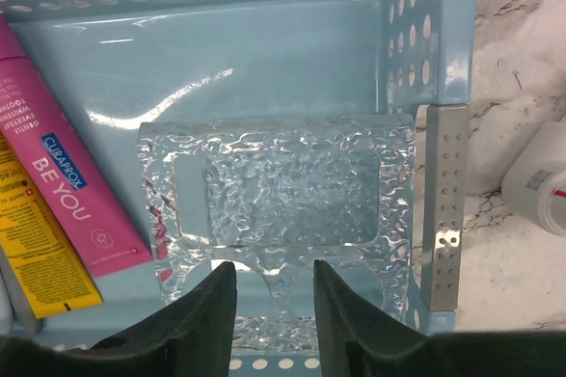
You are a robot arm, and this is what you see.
- end effector tip to the basket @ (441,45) distance (cm): 9.8
- the pink tube lateral side relative to the gripper: left
- the tray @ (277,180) forward separation from the fingertips along the tool axis (cm): 1.9
